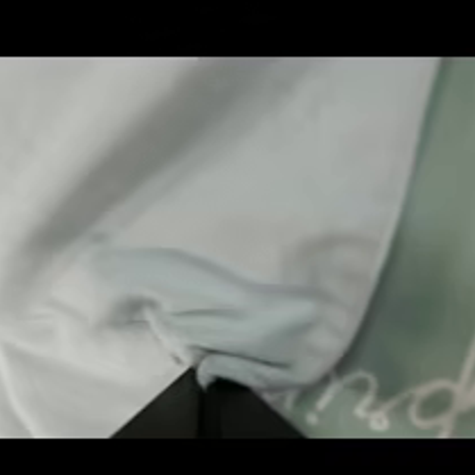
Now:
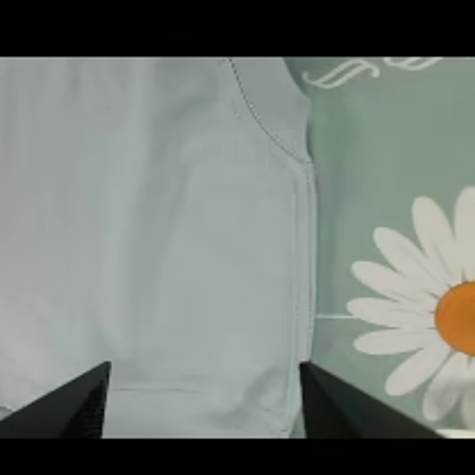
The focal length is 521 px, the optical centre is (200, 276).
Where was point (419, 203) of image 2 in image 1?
out of view
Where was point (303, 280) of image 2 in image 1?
out of view
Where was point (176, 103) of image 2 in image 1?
out of view
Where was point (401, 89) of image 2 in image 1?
out of view
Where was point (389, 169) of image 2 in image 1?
out of view
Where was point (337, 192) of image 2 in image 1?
out of view
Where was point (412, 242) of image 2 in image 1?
out of view
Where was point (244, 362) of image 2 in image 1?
out of view
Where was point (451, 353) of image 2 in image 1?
out of view
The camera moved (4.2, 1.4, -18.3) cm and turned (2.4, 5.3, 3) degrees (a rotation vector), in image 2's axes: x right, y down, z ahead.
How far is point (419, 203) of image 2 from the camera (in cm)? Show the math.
Match in image 1: out of view, so can't triangulate
Depth ~ 23.2 cm
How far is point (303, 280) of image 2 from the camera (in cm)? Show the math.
Match in image 1: out of view, so can't triangulate
Depth ~ 27.7 cm
